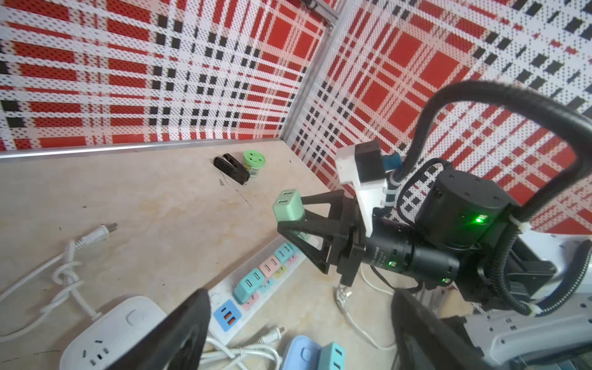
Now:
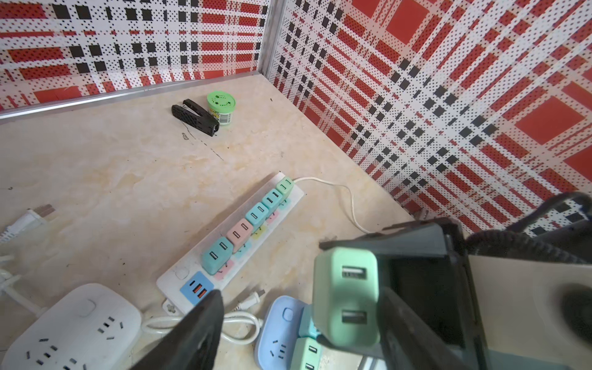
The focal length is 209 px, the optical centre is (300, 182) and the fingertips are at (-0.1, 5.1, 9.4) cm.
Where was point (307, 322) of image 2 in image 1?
[326, 361]
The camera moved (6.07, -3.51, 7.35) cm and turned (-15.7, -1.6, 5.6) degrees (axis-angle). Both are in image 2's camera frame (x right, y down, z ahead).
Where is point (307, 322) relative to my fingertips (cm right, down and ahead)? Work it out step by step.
Match in image 1: (326, 361)
Lens distortion: small
Corrected for the turn = (326, 361) rotated by (15.7, 1.6, -5.6) degrees = (339, 277)
Parallax in y = 277 - 322 = -45 px
Pixels from centre = 277 - 182 = 95 px
Depth = (focal length * move down - pixels from centre * move ahead) / parallax = (209 * (-3.51) - 95 * 7.35) / (-45) = (-733.59 - 698.25) / (-45) = -1431.84 / (-45) = 31.8 cm
Right of the camera: about 1.0 cm
Down from the camera: about 19.9 cm
Offset = (right, down, depth) - fingertips = (1.0, 19.9, 31.8) - (-0.1, 5.1, 9.4) = (1.1, 14.8, 22.4) cm
Is that point where the fingertips would close? no
